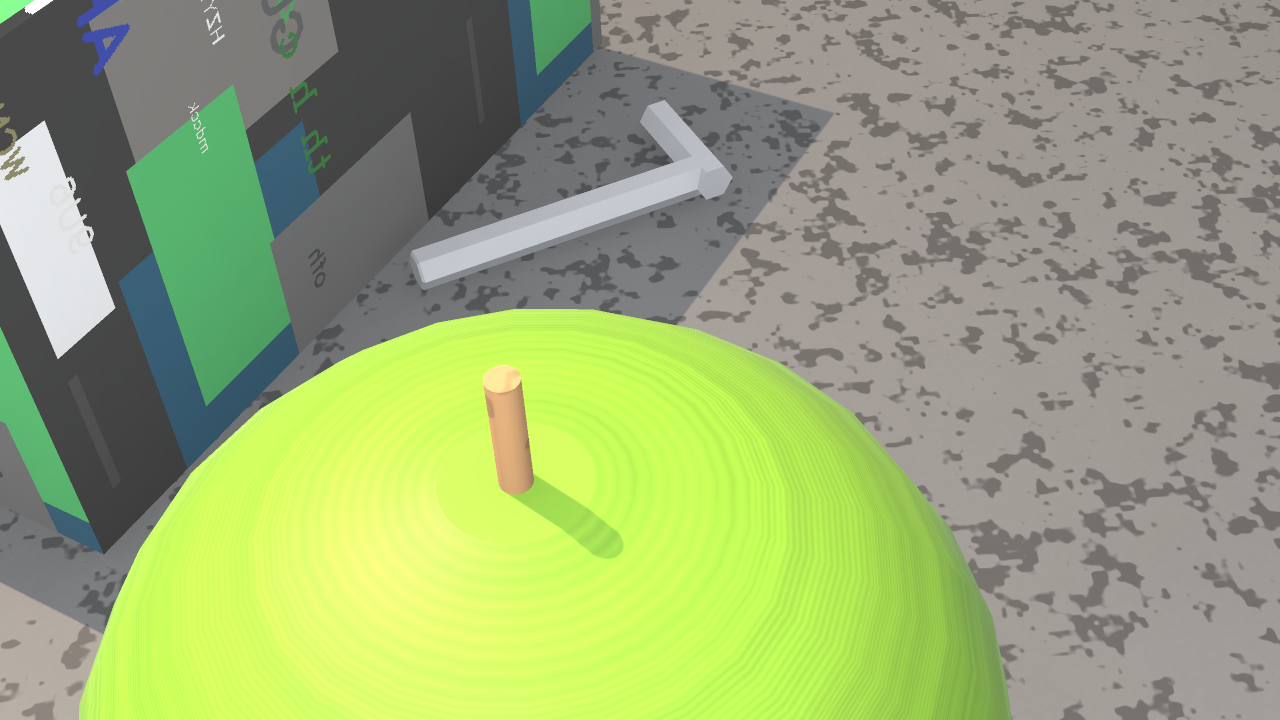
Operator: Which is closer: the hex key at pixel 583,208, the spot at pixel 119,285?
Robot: The spot at pixel 119,285.
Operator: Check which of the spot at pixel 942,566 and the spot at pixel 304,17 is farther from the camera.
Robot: The spot at pixel 304,17.
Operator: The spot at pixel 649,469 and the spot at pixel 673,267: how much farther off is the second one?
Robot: 0.122 m.
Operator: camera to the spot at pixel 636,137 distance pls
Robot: 0.254 m.
